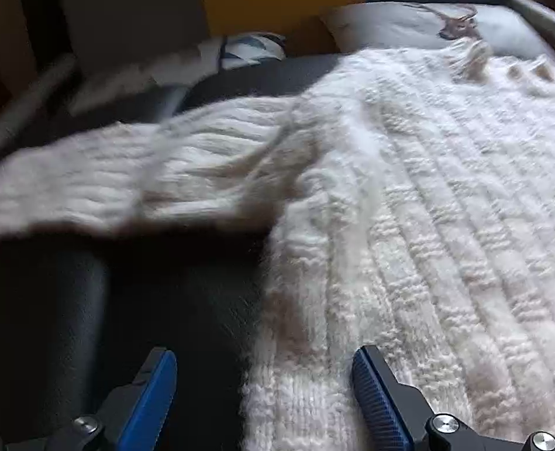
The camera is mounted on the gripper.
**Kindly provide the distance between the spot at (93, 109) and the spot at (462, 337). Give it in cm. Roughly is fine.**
43 cm.

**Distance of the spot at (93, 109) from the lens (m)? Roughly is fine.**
0.38 m.

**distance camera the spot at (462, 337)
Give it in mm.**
111 mm.

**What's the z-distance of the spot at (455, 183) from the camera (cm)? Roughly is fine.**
17 cm.

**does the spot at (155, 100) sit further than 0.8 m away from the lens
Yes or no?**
No.

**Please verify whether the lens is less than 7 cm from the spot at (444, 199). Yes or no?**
No.

